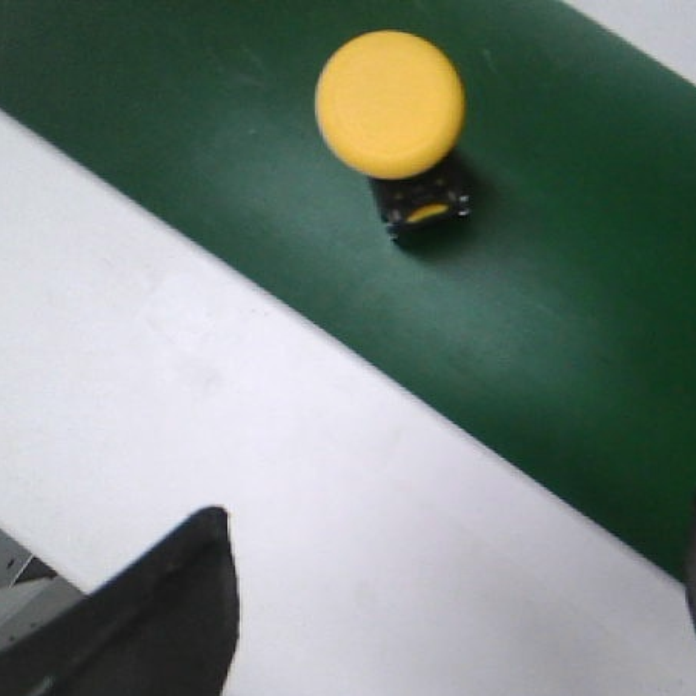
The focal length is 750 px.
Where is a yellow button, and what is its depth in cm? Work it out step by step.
Location: (391, 92)
Endpoints: (315, 105), (463, 105)
Apparent size = 463 - 315 = 148 px
Actual size: about 3.9 cm
Depth = focal length * actual size / apparent size = 750 * 3.9 / 148 = 19.8 cm
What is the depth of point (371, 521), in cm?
32.6
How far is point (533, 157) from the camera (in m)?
0.270
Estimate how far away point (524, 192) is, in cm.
26.9
